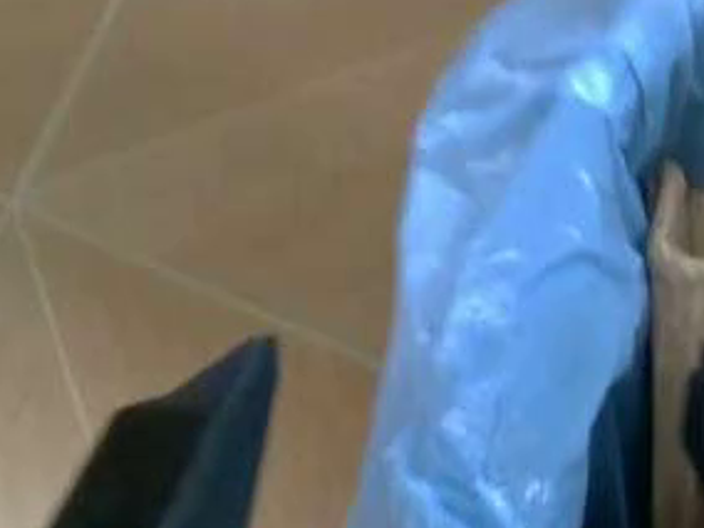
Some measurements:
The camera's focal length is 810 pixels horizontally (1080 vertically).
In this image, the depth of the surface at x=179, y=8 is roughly 0.484m.
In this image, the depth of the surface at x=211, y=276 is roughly 0.412m.
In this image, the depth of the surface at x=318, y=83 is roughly 0.474m.
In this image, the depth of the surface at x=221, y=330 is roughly 0.401m.
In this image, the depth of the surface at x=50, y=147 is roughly 0.432m.
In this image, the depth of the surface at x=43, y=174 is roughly 0.425m.
